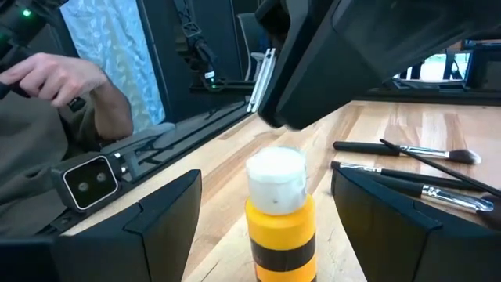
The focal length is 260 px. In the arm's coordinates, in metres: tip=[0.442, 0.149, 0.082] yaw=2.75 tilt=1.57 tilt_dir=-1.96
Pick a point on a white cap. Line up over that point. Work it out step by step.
White cap: at (275, 167)
Where the gripper would land: (272, 183)
Gap right in the picture ≈ 0.002 m
Gap up in the picture ≈ 0.000 m
Picture right, in the arm's axes = (cos(yaw), sin(yaw)) = (cos(2.75), sin(2.75)) = (-0.924, 0.382)
Picture up, in the arm's axes = (-sin(yaw), cos(yaw)) = (-0.382, -0.924)
Move = gap right × picture right + gap up × picture up = 0.002 × (-0.924, 0.382) + 0.000 × (-0.382, -0.924) = (-0.002, 0.001) m
New position = tip + move = (0.442, 0.149) + (-0.002, 0.001) = (0.440, 0.150) m
Length of the move = √((-0.002)² + 0.001²) = 0.002 m
Lined up to begin with (within 0.02 m)? 0.002 < 0.02, so yes
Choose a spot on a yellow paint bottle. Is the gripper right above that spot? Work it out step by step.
Yellow paint bottle: at (279, 204)
Where the gripper would land: (272, 183)
Gap right in the picture ≈ 0.001 m
Gap up in the picture ≈ -0.006 m
Picture right, in the arm's axes = (cos(yaw), sin(yaw)) = (cos(2.75), sin(2.75)) = (-0.924, 0.382)
Picture up, in the arm's axes = (-sin(yaw), cos(yaw)) = (-0.382, -0.924)
Move = gap right × picture right + gap up × picture up = 0.001 × (-0.924, 0.382) + (-0.006) × (-0.382, -0.924) = (0.001, 0.006) m
New position = tip + move = (0.442, 0.149) + (0.001, 0.006) = (0.443, 0.155) m
Length of the move = √(0.001² + 0.006²) = 0.006 m
Lined up (within 0.02 m)? 0.006 < 0.02, so yes
